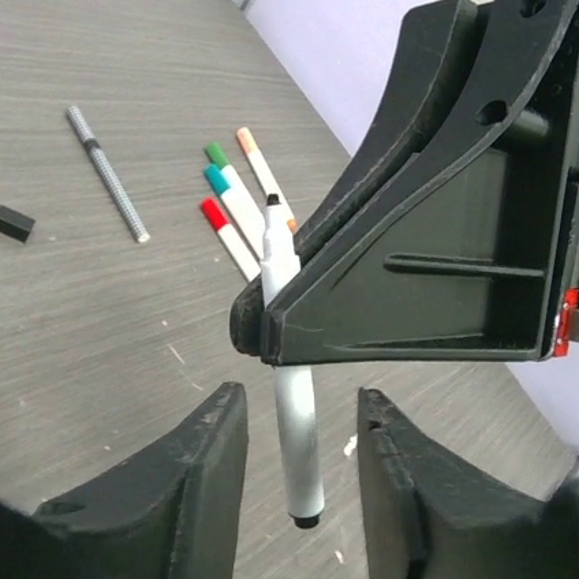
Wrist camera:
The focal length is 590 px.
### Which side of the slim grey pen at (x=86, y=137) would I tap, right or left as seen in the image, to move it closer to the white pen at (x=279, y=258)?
Left

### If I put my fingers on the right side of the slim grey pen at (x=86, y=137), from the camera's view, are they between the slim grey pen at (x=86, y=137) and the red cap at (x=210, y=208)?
Yes

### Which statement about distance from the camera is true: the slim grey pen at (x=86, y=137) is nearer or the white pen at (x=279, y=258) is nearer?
The white pen is nearer

